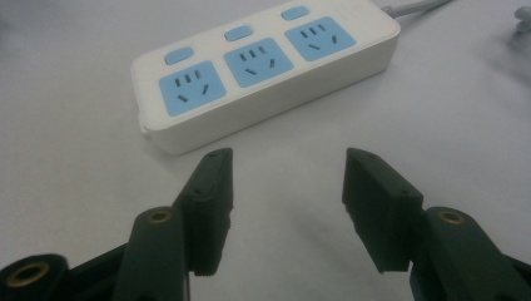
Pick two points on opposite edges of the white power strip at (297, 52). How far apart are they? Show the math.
Actual size ≈ 16.5 cm
Edge pixels: (139, 112), (389, 18)
Size in the image = √((389 - 139)² + (112 - 18)²) = 267 px
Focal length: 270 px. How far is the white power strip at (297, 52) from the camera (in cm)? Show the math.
Distance from the camera = focal length · actual size / size in the image = 270 · 16.5 / 267 = 16.7 cm
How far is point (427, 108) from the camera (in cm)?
17.0
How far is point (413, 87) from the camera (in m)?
0.180
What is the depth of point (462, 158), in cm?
15.1
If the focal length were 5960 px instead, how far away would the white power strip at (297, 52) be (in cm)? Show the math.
Distance from the camera = focal length · actual size / size in the image = 5960 · 16.5 / 267 = 368.3 cm
